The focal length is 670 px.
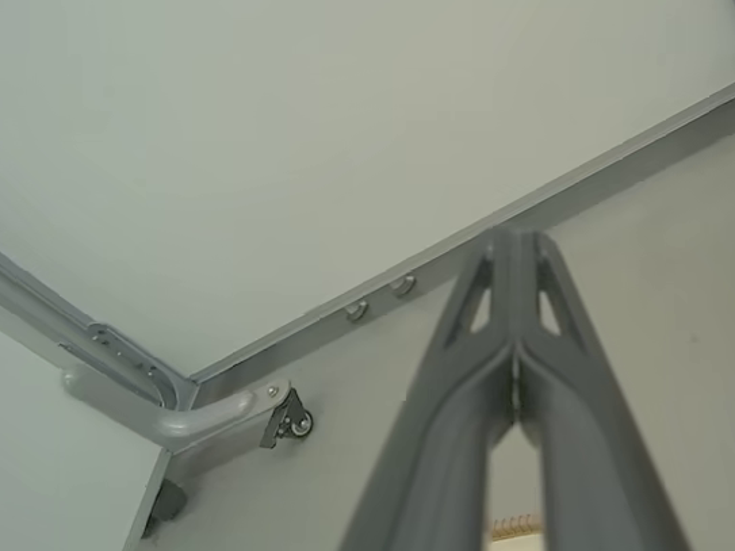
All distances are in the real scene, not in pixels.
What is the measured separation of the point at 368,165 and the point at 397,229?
98mm

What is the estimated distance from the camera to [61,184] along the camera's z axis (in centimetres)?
84.0

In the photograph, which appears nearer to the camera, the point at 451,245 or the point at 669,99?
the point at 669,99

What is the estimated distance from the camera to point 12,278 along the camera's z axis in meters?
0.92

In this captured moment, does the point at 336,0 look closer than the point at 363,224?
Yes

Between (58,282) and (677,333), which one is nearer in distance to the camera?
(677,333)

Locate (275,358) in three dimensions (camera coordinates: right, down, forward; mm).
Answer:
(-127, 118, 1032)

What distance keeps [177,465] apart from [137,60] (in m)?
0.54

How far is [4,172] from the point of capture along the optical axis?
2.743 feet

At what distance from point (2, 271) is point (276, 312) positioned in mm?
333

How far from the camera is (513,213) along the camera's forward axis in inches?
31.89

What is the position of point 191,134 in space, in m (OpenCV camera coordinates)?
(-0.193, -0.159, 0.780)

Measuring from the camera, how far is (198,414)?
0.93 metres

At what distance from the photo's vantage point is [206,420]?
0.92 metres

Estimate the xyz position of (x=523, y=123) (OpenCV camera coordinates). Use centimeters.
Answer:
(17.6, -17.1, 72.7)

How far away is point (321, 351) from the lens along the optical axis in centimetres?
100.8

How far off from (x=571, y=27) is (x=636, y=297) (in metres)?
0.29

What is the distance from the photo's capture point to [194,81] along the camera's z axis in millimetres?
735

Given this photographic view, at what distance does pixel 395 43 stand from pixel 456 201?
0.697 ft

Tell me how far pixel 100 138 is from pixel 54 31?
12.6 cm

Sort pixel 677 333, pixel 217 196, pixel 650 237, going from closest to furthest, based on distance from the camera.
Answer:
pixel 677 333 < pixel 650 237 < pixel 217 196

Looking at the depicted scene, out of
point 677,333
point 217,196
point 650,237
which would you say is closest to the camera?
point 677,333

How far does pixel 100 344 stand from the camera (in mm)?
986
